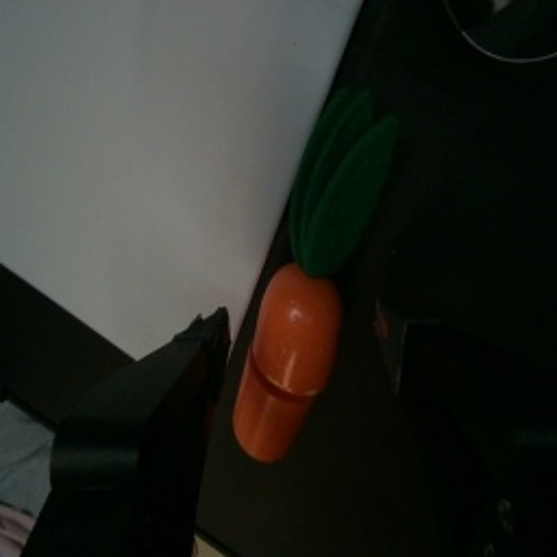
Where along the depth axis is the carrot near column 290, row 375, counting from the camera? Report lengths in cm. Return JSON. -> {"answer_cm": 14.4}
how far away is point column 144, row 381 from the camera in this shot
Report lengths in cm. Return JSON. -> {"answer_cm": 8.7}
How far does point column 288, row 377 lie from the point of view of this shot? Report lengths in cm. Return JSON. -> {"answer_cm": 14.4}
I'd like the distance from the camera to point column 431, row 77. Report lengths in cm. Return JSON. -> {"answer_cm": 13.0}
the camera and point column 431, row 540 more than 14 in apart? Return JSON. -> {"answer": false}
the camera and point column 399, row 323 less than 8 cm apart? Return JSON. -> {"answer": false}
